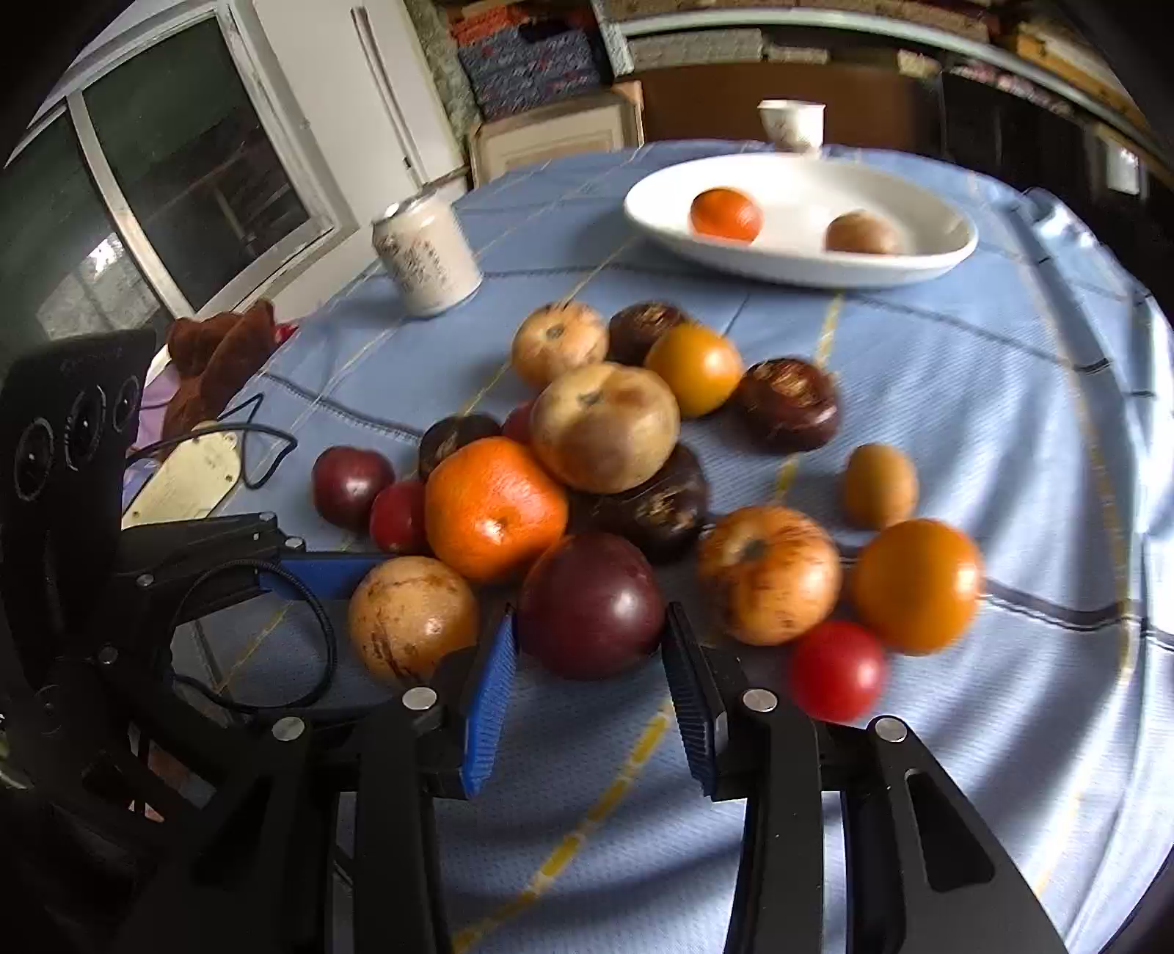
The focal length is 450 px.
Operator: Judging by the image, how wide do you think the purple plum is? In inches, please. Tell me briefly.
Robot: Around 1.5 inches across.
